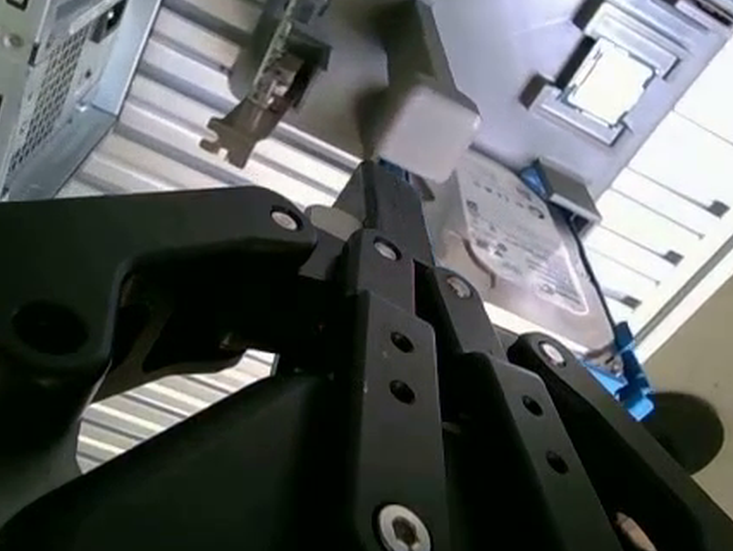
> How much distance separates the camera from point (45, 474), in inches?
2.7
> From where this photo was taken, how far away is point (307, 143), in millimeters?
379
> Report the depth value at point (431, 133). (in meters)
0.223
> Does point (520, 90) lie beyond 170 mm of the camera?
yes
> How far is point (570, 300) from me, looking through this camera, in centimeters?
29.6
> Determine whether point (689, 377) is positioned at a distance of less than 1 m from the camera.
no
